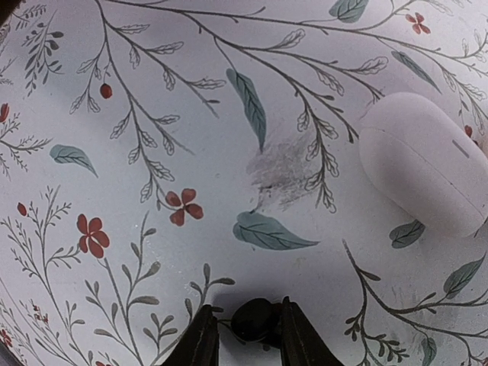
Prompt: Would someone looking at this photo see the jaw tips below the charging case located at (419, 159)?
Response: Yes.

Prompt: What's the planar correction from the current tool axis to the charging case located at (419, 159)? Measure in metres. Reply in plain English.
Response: 0.05m right and 0.06m up should do it.

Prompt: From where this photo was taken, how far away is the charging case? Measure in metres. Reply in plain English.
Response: It's roughly 0.07m from the lens.

